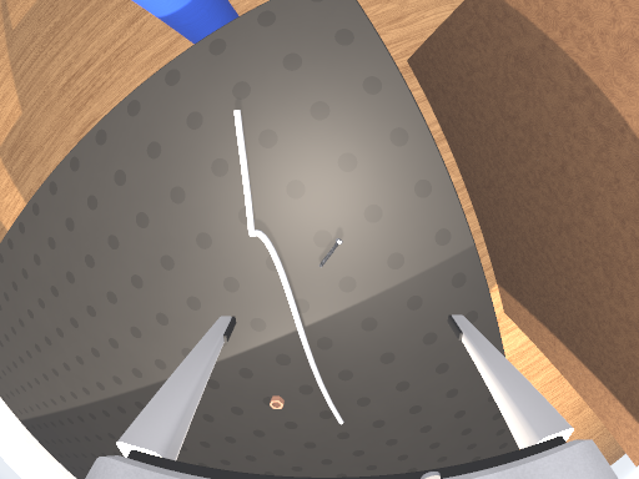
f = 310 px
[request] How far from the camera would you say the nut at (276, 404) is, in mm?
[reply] 356 mm.
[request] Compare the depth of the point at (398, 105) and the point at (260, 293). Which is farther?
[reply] The point at (260, 293).
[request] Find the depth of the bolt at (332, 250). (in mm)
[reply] 295 mm.
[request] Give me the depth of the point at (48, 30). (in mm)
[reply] 869 mm.
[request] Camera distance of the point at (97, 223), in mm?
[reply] 298 mm.
